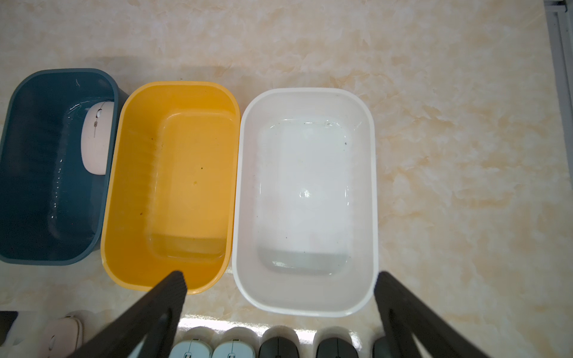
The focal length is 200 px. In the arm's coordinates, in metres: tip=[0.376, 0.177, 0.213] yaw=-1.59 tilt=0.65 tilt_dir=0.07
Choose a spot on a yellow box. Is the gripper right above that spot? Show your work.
Yellow box: pixel (170, 206)
Spot straight below the gripper: (291, 236)
Error right in the picture: about -0.185 m
Error up in the picture: about 0.038 m
Picture right, in the arm's axes = (cos(yaw), sin(yaw)) = (cos(-1.59), sin(-1.59)) = (-0.019, -1.000)
Picture up, in the arm's axes = (-sin(yaw), cos(yaw)) = (1.000, -0.019)
Move = error right * picture right + error up * picture up = -0.185 * (-0.019, -1.000) + 0.038 * (1.000, -0.019) = (0.042, 0.184) m
New position = tip + move = (0.376, 0.177) + (0.042, 0.184) = (0.418, 0.361) m
Distance to move = sqrt(0.042^2 + 0.184^2) = 0.189 m
Lined up (within 0.02 m)? 0.189 >= 0.02, so no
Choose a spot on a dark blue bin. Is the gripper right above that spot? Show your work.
Dark blue bin: pixel (52, 195)
Spot straight below the gripper: (291, 236)
Error right in the picture: about -0.378 m
Error up in the picture: about 0.053 m
Picture right, in the arm's axes = (cos(yaw), sin(yaw)) = (cos(-1.59), sin(-1.59)) = (-0.019, -1.000)
Picture up, in the arm's axes = (-sin(yaw), cos(yaw)) = (1.000, -0.019)
Move = error right * picture right + error up * picture up = -0.378 * (-0.019, -1.000) + 0.053 * (1.000, -0.019) = (0.060, 0.377) m
New position = tip + move = (0.376, 0.177) + (0.060, 0.377) = (0.436, 0.554) m
Distance to move = sqrt(0.060^2 + 0.377^2) = 0.382 m
Lined up (within 0.02 m)? 0.382 >= 0.02, so no
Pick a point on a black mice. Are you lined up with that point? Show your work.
Black mice: pixel (335, 345)
Spot straight below the gripper: (291, 236)
Error right in the picture: about 0.056 m
Error up in the picture: about -0.123 m
Picture right, in the arm's axes = (cos(yaw), sin(yaw)) = (cos(-1.59), sin(-1.59)) = (-0.019, -1.000)
Picture up, in the arm's axes = (-sin(yaw), cos(yaw)) = (1.000, -0.019)
Move = error right * picture right + error up * picture up = 0.056 * (-0.019, -1.000) + (-0.123) * (1.000, -0.019) = (-0.124, -0.054) m
New position = tip + move = (0.376, 0.177) + (-0.124, -0.054) = (0.252, 0.123) m
Distance to move = sqrt((-0.124)^2 + (-0.054)^2) = 0.135 m
Lined up (within 0.02 m)? 0.135 >= 0.02, so no
